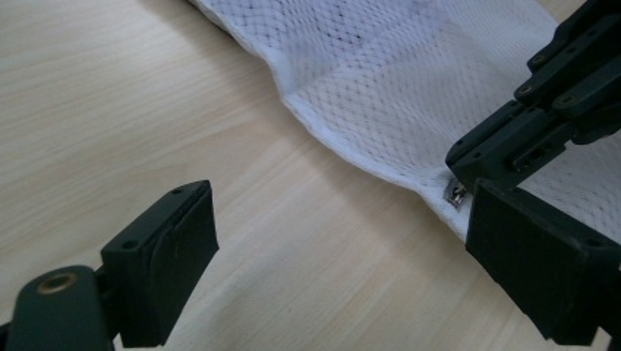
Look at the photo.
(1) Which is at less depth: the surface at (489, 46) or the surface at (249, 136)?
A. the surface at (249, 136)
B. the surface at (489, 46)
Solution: A
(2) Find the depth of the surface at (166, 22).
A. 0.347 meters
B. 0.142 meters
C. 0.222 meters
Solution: C
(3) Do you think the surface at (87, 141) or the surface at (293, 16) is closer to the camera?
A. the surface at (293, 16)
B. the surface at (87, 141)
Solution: B
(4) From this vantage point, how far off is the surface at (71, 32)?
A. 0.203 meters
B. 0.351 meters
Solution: A
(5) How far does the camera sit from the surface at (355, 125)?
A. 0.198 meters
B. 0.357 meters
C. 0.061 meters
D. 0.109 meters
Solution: A
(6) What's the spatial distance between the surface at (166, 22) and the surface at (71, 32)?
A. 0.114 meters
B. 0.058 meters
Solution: B
